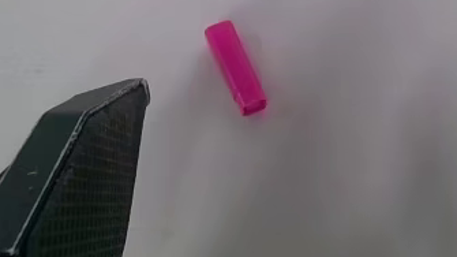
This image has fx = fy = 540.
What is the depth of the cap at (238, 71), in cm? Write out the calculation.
Real span ≈ 3.0 cm
Edges: (215, 23), (257, 111)
Span in pixels = √((257 − 215)² + (111 − 23)²) = 98 px
Depth = focal length × real span ÷ span in pixels = 540 × 3.0 ÷ 98 = 16.5 cm
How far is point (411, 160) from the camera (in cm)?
15.8
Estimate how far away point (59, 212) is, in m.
0.064
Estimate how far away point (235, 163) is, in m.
0.156
